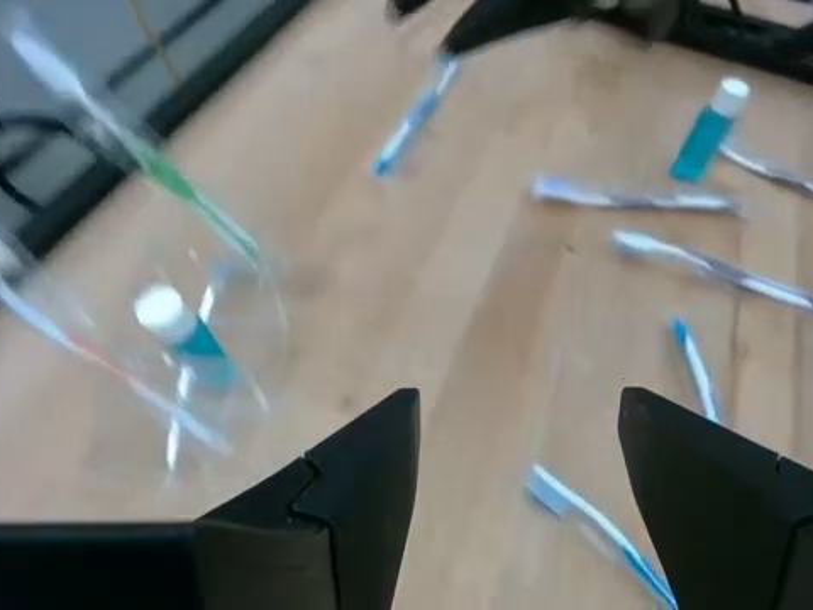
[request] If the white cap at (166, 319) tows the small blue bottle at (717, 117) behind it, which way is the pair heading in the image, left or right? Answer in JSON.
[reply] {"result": "left"}
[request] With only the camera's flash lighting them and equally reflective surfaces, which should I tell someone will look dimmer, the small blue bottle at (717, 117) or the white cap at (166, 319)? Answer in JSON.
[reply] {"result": "the small blue bottle"}
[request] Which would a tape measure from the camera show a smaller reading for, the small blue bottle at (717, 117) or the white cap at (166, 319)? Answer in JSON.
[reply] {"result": "the white cap"}
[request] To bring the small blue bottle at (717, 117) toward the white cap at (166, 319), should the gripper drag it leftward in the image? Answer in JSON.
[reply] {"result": "yes"}
